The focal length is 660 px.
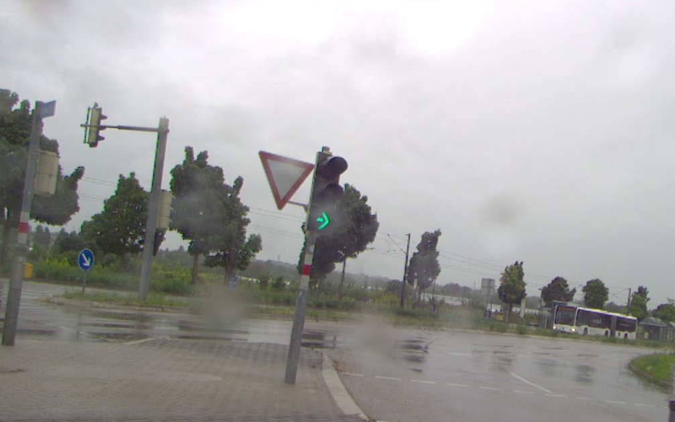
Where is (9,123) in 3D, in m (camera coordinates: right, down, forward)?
(-17.76, -4.39, 40.24)

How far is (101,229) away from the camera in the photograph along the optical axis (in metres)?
57.6

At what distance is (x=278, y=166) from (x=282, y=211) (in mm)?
593

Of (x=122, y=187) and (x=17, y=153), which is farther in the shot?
(x=122, y=187)

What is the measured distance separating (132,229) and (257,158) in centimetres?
5164

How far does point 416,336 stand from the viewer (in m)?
24.0

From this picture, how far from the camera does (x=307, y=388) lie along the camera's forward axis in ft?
31.3

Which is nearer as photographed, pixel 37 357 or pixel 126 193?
pixel 37 357

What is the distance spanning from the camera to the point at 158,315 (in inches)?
762

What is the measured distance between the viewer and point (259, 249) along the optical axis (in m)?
63.6

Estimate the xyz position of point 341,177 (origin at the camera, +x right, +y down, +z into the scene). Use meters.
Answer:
(0.08, -0.45, 9.83)

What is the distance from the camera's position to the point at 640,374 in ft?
66.8

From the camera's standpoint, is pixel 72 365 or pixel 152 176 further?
pixel 152 176

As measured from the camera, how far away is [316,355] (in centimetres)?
1288

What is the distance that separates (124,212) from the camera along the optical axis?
192 feet

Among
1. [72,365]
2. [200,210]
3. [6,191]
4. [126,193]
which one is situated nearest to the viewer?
[72,365]

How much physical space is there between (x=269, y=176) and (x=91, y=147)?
17703 mm

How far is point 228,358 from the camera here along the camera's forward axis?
11580 mm

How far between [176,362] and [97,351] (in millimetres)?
1267

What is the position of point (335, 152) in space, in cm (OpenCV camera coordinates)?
(1, -79, 974)

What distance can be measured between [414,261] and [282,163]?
70.1 metres

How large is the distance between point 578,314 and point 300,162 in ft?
198

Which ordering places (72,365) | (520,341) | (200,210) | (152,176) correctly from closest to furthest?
(72,365) → (152,176) → (520,341) → (200,210)
